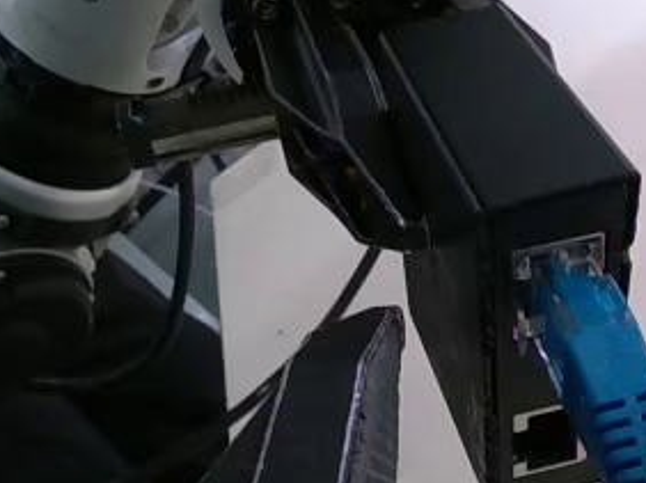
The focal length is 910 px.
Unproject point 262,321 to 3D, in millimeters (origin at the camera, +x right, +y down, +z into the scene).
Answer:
(-32, 44, 506)

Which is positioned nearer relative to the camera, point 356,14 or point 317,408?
point 317,408

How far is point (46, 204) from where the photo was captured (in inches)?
11.03

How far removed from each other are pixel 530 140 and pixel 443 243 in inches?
0.69

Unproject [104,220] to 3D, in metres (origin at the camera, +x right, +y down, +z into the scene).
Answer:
(-0.066, -0.006, 0.293)

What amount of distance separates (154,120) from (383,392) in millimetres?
116

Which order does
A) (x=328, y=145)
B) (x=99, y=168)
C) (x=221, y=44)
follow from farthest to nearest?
(x=99, y=168) → (x=221, y=44) → (x=328, y=145)

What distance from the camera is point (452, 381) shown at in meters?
0.132

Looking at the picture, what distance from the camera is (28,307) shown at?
29.6 cm

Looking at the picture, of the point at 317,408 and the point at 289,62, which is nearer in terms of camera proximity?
the point at 317,408

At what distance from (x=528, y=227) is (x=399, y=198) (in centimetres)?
2.2

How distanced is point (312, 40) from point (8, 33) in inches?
5.48

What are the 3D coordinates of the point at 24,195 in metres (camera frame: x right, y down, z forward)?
(-0.085, -0.013, 0.278)

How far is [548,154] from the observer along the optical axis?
0.109 metres

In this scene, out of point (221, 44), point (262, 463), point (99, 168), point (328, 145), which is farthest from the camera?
point (99, 168)

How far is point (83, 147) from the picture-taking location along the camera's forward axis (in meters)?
0.273

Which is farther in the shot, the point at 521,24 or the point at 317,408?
the point at 521,24

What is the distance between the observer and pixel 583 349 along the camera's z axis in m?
0.092

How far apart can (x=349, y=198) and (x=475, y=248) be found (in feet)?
0.094

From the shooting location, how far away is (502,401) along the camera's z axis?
0.119m

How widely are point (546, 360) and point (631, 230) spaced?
0.064ft

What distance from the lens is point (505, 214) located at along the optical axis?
10.4 cm

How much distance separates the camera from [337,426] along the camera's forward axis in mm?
73
